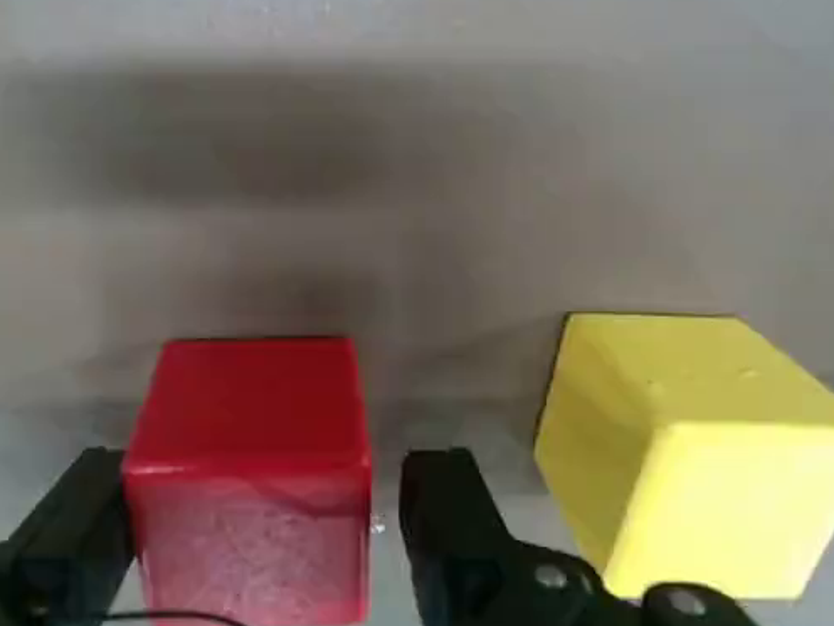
Query: Would turning the camera left reduce the error in centring the yellow cube located at (696, 455)?
Result: No
Query: If the yellow cube located at (696, 455) is to end up where the red cube located at (248, 455) is now, must it go left or right in the camera view?
Result: Left
